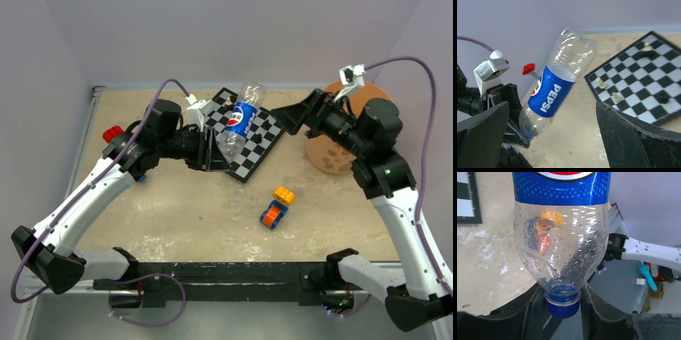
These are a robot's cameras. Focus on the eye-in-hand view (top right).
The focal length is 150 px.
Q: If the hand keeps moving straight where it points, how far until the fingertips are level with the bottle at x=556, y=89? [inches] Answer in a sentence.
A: The forward distance from the fingertips along the approach axis to the bottle at x=556, y=89 is 2.8 in.
